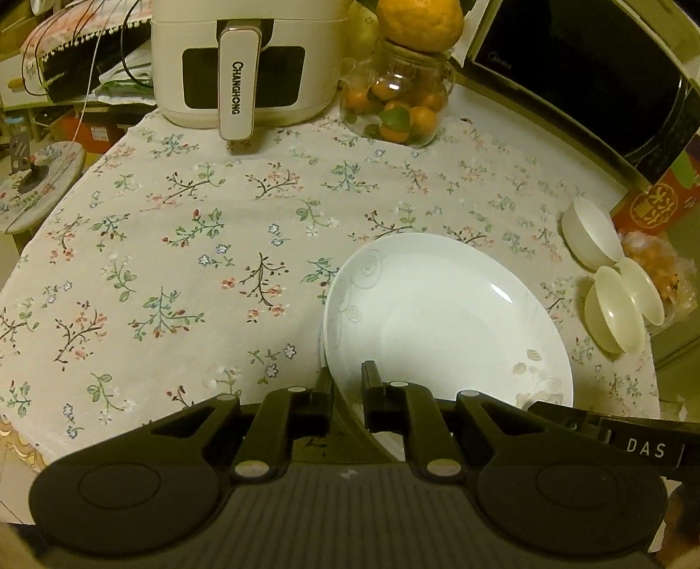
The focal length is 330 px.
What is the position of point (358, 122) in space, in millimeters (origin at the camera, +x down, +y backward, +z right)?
(-222, -374, 14)

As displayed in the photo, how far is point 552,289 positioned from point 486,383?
0.639 feet

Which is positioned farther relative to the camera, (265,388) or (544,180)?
(544,180)

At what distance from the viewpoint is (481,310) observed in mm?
226

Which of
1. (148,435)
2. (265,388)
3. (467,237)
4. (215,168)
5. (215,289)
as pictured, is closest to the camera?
(148,435)

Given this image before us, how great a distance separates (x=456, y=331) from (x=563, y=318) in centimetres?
18.4

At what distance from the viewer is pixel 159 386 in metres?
0.184

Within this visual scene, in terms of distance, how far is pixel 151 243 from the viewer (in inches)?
9.23

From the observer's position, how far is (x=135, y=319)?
0.660 feet

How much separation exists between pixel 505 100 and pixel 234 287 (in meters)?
0.533

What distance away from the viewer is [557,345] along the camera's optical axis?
197 mm

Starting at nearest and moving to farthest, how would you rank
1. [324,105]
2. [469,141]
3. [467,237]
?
[467,237] → [324,105] → [469,141]

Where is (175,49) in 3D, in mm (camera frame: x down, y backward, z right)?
(-256, -227, -178)

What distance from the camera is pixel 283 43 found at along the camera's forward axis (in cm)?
24.8

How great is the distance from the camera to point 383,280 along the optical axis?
212 mm

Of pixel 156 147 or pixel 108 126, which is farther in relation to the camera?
pixel 108 126

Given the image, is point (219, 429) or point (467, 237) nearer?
point (219, 429)

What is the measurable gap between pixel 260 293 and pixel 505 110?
520mm

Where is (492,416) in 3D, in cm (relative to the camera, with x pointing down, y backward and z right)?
(3.5, -8.3, 4.2)

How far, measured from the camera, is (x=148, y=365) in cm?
18.8

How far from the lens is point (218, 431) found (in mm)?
72

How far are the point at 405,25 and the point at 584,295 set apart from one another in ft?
1.246

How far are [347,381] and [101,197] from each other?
296 mm
